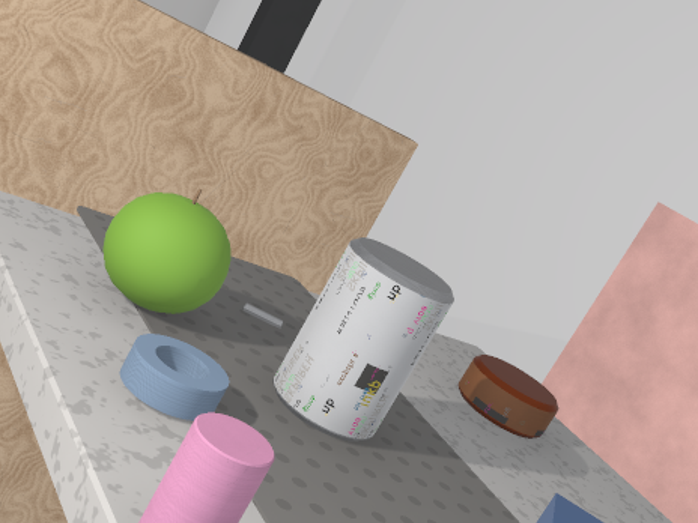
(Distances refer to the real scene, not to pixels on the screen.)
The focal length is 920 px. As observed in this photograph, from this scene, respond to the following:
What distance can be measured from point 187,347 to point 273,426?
0.067 m

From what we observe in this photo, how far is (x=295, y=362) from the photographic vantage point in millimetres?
563

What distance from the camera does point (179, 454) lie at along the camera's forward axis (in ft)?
1.184

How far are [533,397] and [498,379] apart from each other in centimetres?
3.3

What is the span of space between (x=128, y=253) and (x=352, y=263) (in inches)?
5.38

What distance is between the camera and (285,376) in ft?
1.864

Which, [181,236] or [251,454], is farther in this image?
[181,236]

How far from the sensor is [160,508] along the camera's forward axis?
1.183ft

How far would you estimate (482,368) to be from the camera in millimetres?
773

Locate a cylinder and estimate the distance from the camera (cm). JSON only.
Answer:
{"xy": [203, 495], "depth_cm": 35.2}

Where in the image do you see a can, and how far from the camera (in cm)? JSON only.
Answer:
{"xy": [361, 340], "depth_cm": 54.1}

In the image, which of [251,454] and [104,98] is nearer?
[251,454]

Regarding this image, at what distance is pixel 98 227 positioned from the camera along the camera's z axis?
2.288 feet

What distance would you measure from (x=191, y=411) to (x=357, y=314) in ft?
0.377

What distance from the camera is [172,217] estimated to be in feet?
1.861

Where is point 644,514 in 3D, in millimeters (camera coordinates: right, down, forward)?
(244, 209, 746)

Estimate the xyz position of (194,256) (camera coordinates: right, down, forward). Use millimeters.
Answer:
(-94, -3, 566)

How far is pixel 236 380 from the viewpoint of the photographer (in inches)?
22.24
